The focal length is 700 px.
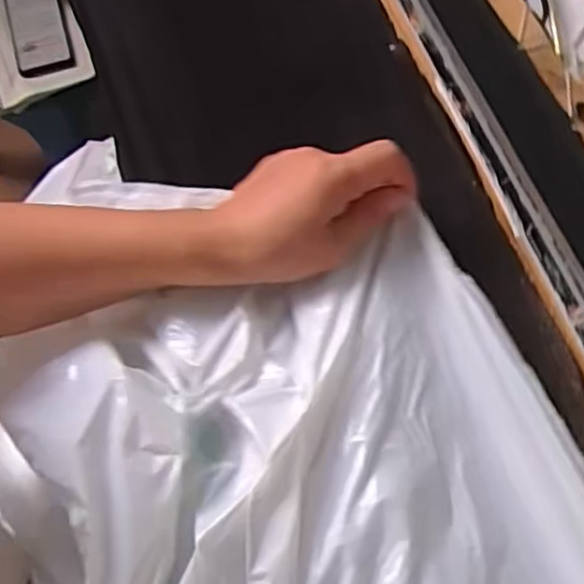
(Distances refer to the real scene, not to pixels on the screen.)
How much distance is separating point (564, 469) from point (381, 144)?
205 mm

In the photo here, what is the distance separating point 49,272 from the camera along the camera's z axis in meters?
0.39

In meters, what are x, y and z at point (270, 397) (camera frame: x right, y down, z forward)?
(-0.012, 0.057, 0.382)

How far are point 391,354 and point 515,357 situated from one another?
6.9 cm

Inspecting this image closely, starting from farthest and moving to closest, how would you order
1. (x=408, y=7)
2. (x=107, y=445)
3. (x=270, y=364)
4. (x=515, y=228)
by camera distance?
(x=408, y=7), (x=515, y=228), (x=270, y=364), (x=107, y=445)

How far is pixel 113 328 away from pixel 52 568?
153mm

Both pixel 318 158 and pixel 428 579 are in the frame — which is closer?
pixel 428 579

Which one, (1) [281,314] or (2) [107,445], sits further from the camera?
(1) [281,314]

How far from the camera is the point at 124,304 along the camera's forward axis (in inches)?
17.55

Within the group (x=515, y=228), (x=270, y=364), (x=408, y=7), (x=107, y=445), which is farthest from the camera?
(x=408, y=7)

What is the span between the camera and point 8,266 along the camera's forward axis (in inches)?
15.11

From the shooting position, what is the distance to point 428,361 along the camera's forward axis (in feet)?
1.33

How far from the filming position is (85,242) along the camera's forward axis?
15.43 inches

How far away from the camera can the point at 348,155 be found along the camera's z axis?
0.40 meters

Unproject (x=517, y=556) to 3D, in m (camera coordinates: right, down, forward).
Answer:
(0.118, 0.138, 0.374)

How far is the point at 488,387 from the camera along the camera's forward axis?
0.40 meters

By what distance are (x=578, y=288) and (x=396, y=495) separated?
0.17 m

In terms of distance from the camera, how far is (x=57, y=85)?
35.92 inches

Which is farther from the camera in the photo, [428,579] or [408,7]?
[408,7]

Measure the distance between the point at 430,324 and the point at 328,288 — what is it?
2.45 inches

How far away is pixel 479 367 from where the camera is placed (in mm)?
400

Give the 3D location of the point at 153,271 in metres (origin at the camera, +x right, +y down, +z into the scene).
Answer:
(-0.080, -0.012, 0.403)
